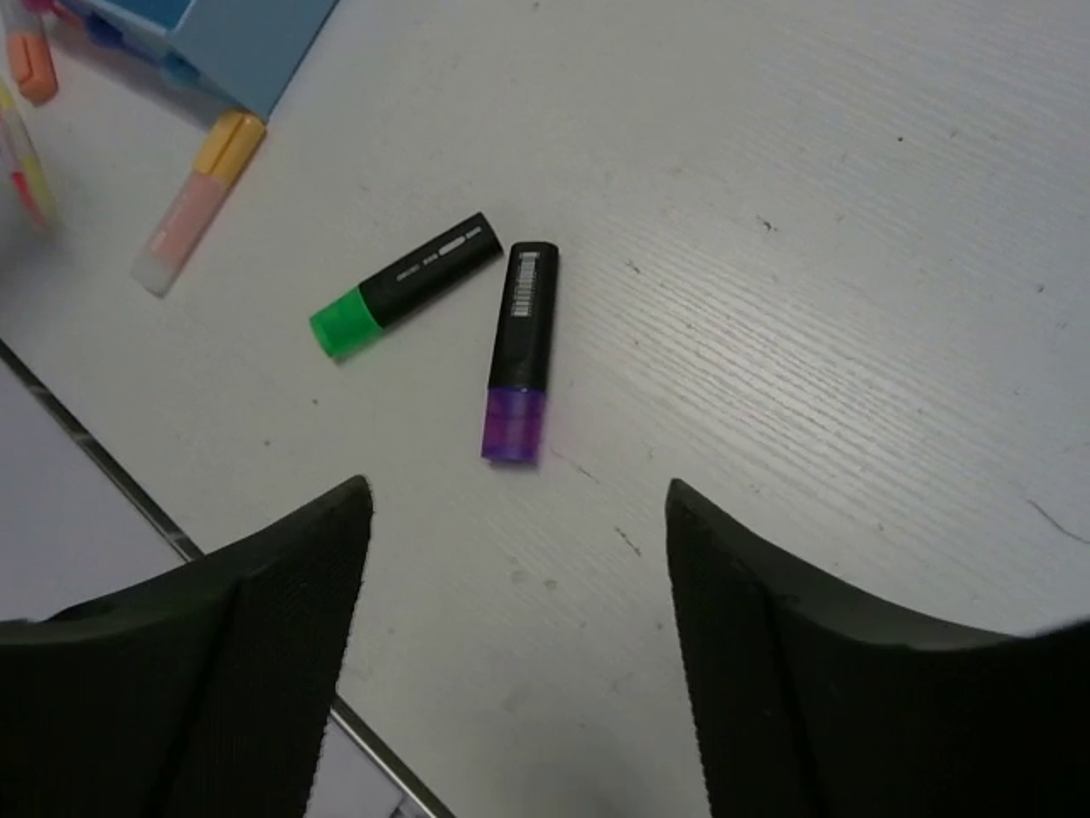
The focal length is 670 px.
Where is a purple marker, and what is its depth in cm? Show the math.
Location: (523, 336)
Edges: (510, 462), (533, 243)
Span in pixels = √((533 − 510)² + (462 − 243)²) = 220 px
True span ≈ 10.4 cm
Depth = focal length × true span / span in pixels = 670 × 10.4 / 220 = 31.7 cm
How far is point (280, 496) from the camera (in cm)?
34.7
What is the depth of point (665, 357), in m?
0.30
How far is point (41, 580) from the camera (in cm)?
38.1
